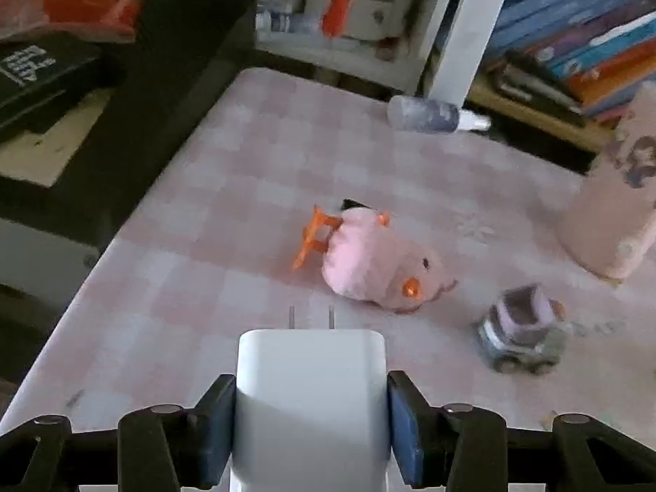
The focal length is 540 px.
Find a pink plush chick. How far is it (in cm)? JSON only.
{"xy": [375, 268], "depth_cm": 29.9}
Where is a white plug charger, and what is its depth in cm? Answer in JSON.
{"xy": [310, 407], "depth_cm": 12.2}
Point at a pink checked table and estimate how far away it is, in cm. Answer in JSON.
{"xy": [200, 221], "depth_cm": 34.3}
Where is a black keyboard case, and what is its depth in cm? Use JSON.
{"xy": [43, 107], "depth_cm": 34.0}
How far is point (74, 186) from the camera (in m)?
0.326
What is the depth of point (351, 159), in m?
0.445
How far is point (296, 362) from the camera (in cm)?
12.8
